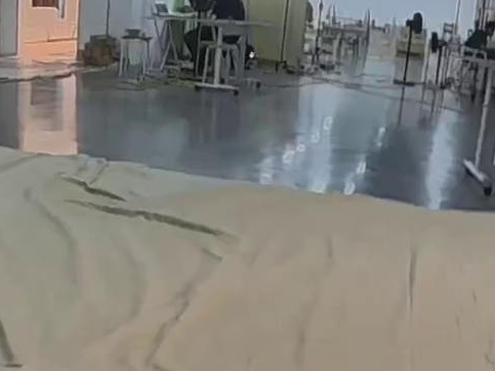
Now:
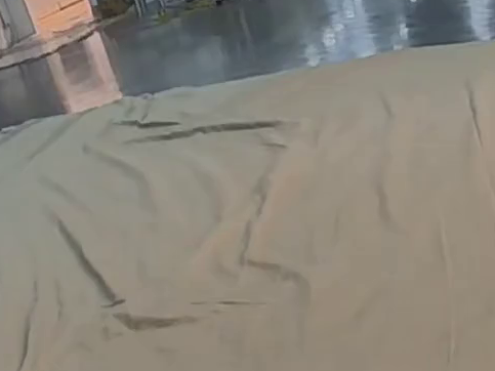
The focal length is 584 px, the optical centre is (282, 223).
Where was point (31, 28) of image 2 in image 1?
[14, 48]
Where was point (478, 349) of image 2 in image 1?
out of view
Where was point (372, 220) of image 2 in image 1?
[286, 360]
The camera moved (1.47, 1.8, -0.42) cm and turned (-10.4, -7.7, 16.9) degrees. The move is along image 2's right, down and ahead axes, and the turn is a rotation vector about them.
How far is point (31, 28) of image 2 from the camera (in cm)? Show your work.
In image 1: (14, 48)
Lens distortion: too large to triangulate
Estimated depth ~ 689.9 cm
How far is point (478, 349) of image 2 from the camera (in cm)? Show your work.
In image 1: out of view, so can't triangulate
Estimated depth ~ 42.0 cm
